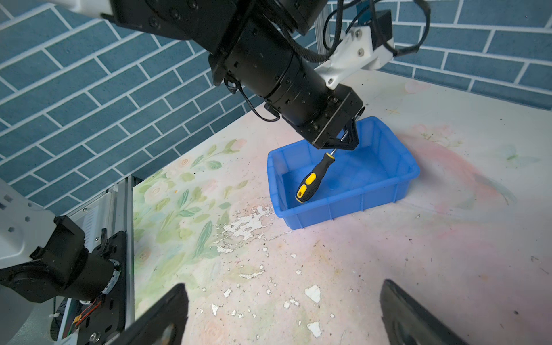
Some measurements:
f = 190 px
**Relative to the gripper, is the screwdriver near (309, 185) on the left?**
No

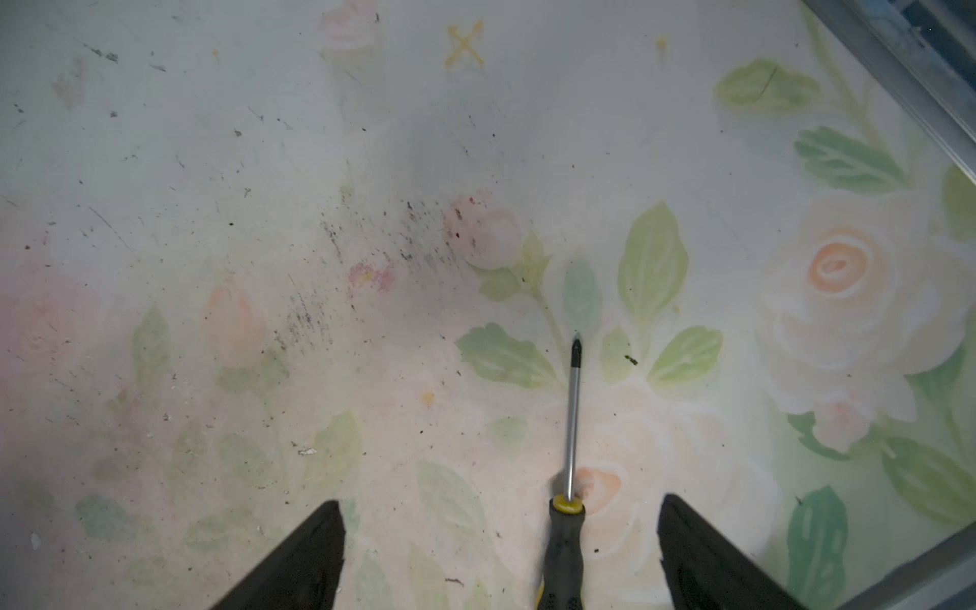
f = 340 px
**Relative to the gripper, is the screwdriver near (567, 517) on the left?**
No

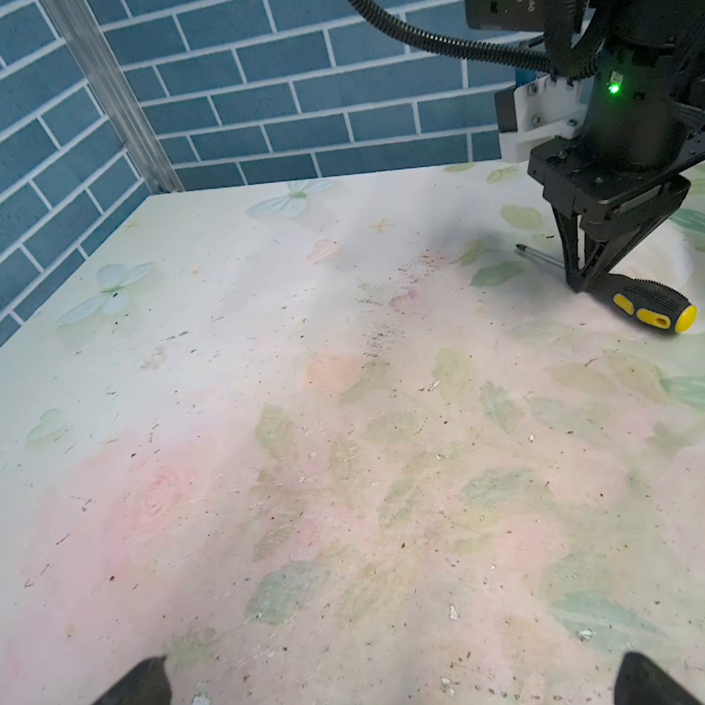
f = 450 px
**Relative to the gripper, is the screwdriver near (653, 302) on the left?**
No

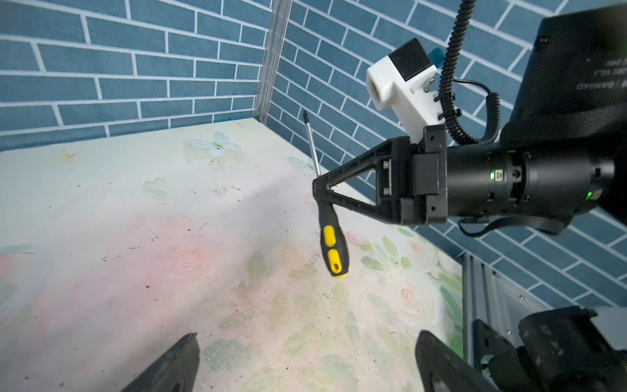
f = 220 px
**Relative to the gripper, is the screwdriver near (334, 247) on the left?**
No

